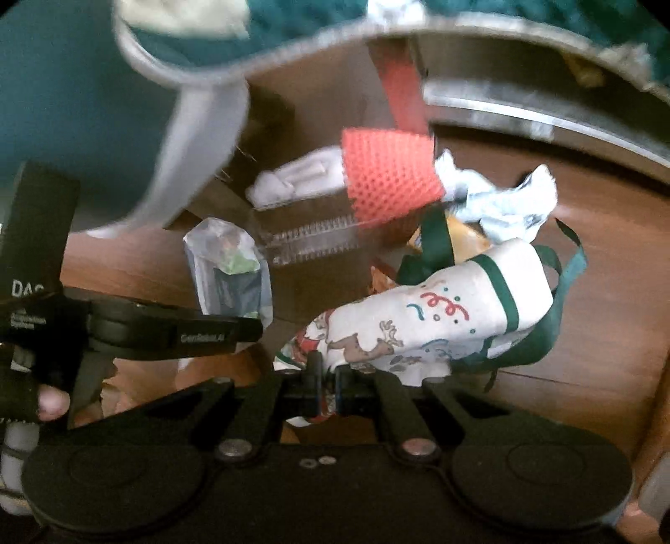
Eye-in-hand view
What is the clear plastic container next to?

The red foam netting.

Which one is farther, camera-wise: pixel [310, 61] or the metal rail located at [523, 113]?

pixel [310, 61]

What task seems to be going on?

Someone seems to be picking up scattered items from the floor with a gripper.

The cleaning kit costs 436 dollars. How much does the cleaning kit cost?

The cleaning kit costs 436 dollars.

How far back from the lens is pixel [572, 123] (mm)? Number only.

162

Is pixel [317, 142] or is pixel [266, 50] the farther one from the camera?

pixel [317, 142]

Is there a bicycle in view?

No, there isn't.

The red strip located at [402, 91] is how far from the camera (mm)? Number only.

211

